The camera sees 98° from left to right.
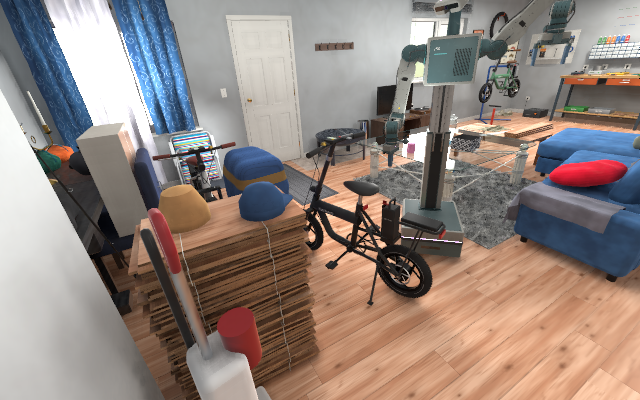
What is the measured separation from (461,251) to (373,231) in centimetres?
82.6

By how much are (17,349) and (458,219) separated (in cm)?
234.8

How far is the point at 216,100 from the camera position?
3.79m

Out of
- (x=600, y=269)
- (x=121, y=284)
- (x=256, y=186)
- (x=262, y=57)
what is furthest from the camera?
(x=262, y=57)

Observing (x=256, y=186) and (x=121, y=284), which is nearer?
(x=256, y=186)

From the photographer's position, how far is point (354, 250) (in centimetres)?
196.5

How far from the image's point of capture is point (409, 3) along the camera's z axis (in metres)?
4.70

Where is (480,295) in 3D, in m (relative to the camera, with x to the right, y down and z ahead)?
(1.053, 0.627, 1.824)

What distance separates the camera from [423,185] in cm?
226.8

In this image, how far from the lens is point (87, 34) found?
2.90 m

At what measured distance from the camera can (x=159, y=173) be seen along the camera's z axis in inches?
144.83

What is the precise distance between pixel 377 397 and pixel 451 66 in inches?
72.98

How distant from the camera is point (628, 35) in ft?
16.61

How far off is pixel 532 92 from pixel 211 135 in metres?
7.37

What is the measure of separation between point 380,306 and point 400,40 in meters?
4.76

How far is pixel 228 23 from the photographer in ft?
11.59

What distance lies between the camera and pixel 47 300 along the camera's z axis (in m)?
0.53

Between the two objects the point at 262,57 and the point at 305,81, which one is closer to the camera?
the point at 262,57

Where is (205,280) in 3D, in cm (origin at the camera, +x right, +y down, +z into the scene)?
(-43.1, 30.3, 104.7)

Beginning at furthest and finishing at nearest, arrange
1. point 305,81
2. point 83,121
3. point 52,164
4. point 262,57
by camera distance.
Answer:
point 305,81, point 262,57, point 83,121, point 52,164

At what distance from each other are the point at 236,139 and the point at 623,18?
732.2cm

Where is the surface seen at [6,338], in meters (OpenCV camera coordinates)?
(-0.455, 0.201, 0.404)

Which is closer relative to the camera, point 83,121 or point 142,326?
point 142,326
